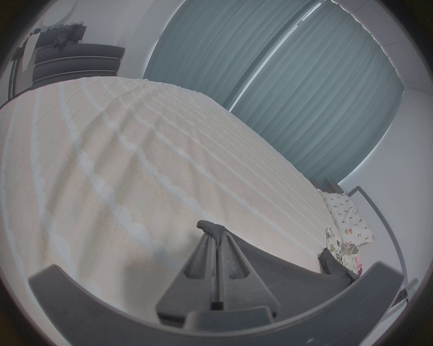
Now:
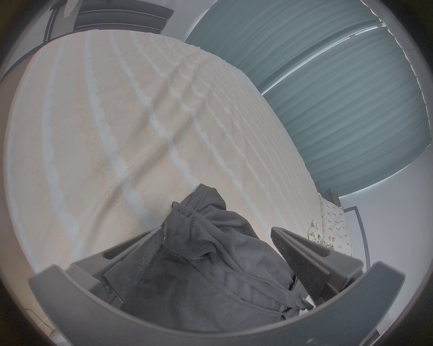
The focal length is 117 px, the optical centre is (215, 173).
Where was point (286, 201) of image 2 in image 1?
[295, 239]
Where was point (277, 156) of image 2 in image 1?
[267, 182]
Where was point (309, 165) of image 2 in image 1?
[298, 164]
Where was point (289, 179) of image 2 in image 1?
[289, 204]
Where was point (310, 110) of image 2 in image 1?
[282, 110]
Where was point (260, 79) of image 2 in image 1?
[225, 95]
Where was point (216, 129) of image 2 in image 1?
[161, 201]
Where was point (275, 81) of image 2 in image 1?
[239, 93]
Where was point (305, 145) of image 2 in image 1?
[288, 146]
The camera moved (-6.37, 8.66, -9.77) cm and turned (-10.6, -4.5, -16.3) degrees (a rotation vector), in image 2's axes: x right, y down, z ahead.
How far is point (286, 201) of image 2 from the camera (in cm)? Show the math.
Match in image 1: (295, 239)
Lens distortion: too large to triangulate
Depth by eye ≈ 36.2 cm
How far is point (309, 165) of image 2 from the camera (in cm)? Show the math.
Match in image 1: (298, 164)
Lens distortion: too large to triangulate
Depth by eye ≈ 130.6 cm
